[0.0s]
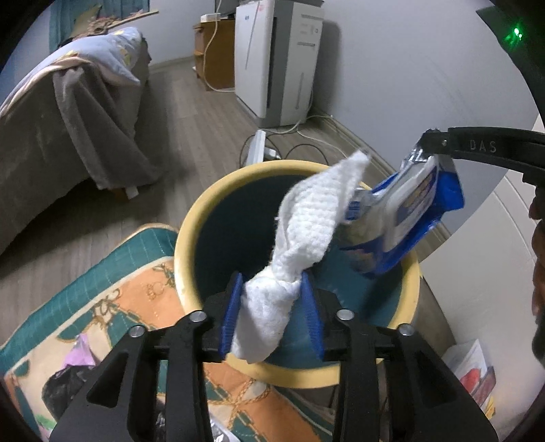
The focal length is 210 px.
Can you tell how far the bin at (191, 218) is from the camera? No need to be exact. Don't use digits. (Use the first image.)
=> Two hundred five millimetres.
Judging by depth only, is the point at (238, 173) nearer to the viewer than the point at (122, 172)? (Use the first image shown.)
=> Yes.
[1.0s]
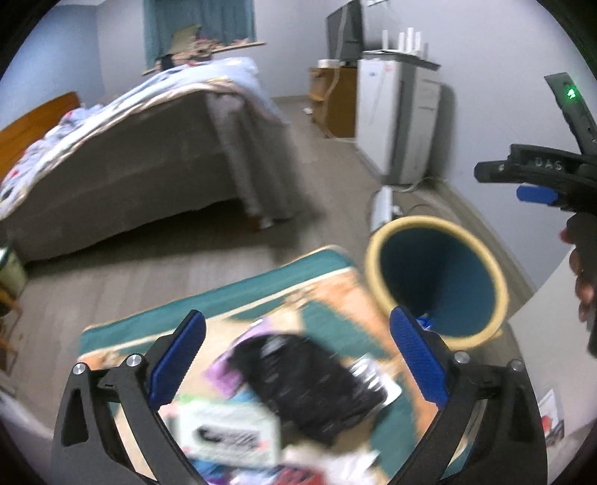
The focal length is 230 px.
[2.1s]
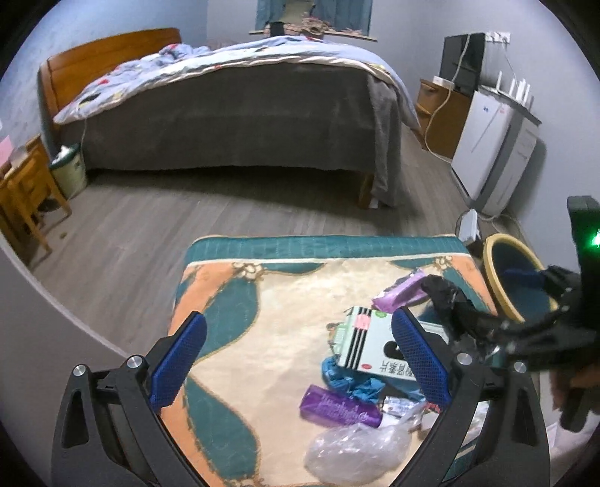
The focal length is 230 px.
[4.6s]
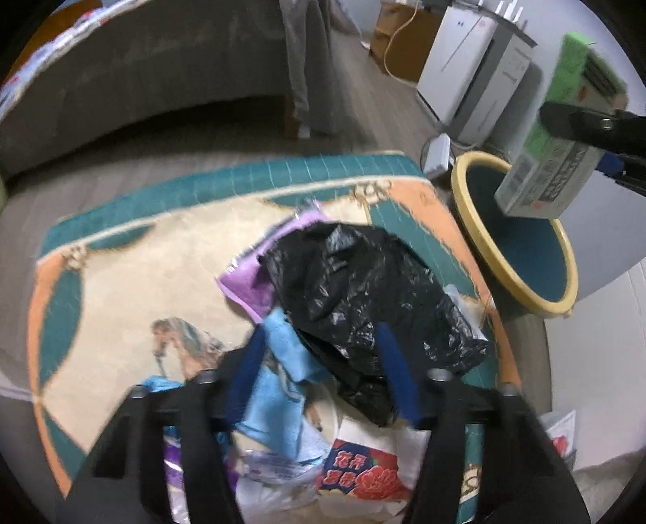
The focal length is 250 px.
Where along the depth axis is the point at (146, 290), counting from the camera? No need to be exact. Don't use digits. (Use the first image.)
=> One hundred eighty millimetres.
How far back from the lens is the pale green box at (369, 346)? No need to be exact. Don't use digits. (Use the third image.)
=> Two hundred twenty millimetres.
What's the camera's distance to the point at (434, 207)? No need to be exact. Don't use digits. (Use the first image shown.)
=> One hundred sixty-four millimetres.
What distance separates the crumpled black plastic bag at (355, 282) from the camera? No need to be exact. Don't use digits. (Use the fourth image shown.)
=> One hundred forty-one millimetres.
